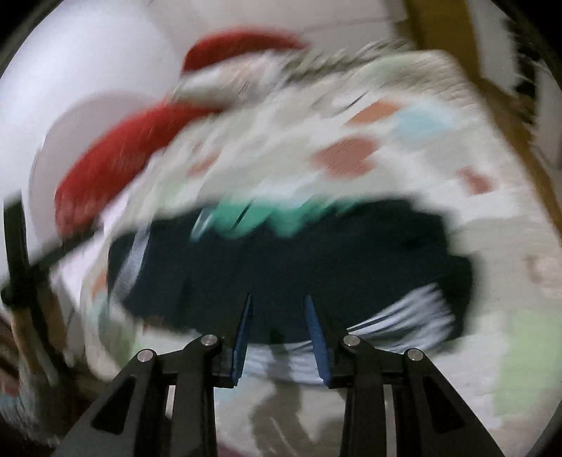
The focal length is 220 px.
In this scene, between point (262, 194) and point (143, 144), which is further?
point (143, 144)

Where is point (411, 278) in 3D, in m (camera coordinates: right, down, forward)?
(0.092, 0.025, 0.127)

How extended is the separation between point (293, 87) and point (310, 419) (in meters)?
0.755

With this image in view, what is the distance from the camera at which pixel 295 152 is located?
296 mm

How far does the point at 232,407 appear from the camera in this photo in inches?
5.14

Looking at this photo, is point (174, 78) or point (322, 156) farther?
point (174, 78)

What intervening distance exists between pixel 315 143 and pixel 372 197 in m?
0.143

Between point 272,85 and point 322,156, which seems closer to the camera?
point 322,156

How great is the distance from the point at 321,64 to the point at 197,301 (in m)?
0.677

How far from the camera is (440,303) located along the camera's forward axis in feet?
0.359

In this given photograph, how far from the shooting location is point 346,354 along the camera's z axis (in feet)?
0.229

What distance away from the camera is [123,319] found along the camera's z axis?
239mm

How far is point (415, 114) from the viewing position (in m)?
0.230

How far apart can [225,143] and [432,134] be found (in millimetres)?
407

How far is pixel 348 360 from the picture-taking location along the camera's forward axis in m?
0.067

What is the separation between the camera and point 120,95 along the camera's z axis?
113.0 cm

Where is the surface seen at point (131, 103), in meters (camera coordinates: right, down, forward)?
(-1.261, -1.192, 1.247)

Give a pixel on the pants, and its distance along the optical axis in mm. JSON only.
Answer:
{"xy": [316, 253], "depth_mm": 169}
